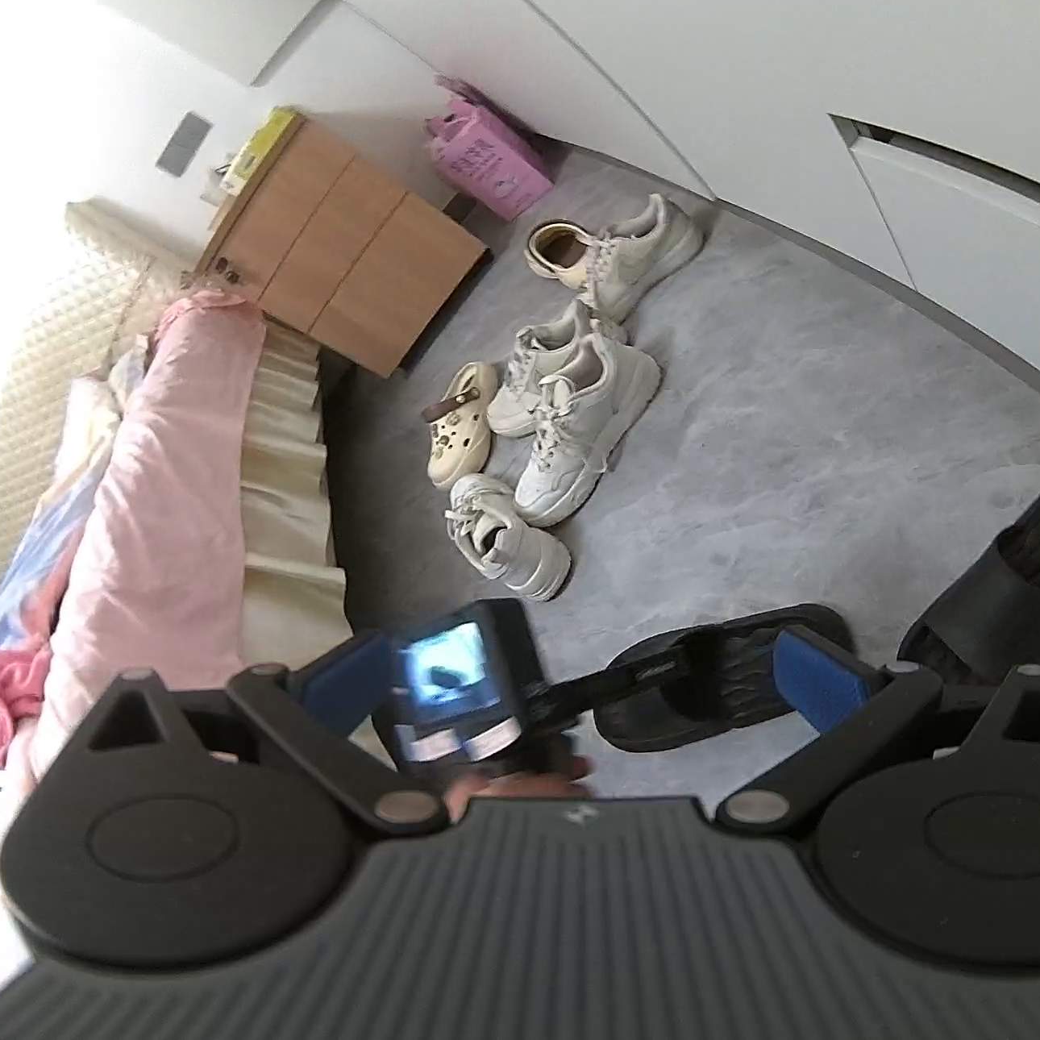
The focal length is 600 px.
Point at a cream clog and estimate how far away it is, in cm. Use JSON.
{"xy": [458, 436], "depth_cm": 101.4}
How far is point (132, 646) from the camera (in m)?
0.531
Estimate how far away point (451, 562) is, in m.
1.008
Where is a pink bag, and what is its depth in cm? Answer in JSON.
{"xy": [486, 162], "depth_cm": 122.1}
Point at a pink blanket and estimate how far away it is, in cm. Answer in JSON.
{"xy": [164, 492], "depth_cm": 73.8}
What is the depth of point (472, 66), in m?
0.977
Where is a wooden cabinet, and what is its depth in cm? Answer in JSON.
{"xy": [349, 243], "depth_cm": 113.8}
